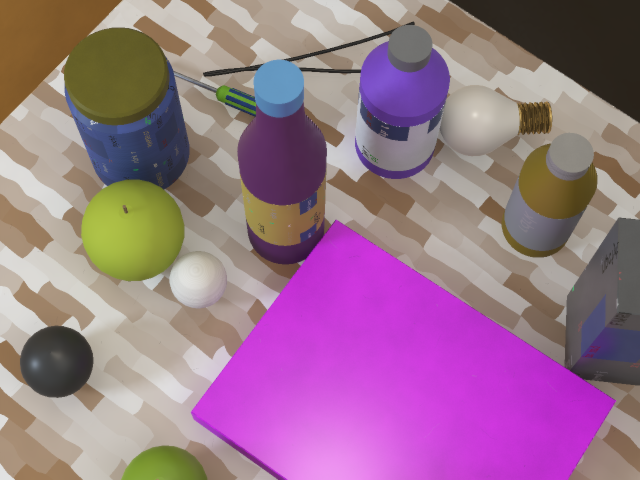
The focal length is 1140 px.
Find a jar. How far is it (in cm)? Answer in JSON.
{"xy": [127, 107], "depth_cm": 77.9}
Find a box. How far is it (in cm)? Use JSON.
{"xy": [394, 382], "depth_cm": 82.0}
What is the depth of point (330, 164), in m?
0.911
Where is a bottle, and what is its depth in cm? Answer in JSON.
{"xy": [550, 196], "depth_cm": 79.3}
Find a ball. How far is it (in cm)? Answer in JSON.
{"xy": [56, 361], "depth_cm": 79.8}
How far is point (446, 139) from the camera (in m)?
0.890
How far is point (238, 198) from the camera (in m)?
0.900
